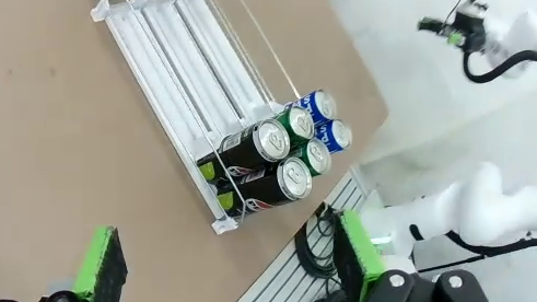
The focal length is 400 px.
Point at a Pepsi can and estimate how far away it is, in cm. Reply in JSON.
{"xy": [333, 134], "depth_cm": 59.0}
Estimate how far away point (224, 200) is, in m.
0.55
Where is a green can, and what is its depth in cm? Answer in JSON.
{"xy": [296, 118], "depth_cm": 54.1}
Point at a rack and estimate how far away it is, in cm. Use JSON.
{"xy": [207, 91], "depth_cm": 63.7}
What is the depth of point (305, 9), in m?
0.96
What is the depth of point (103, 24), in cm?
56.1
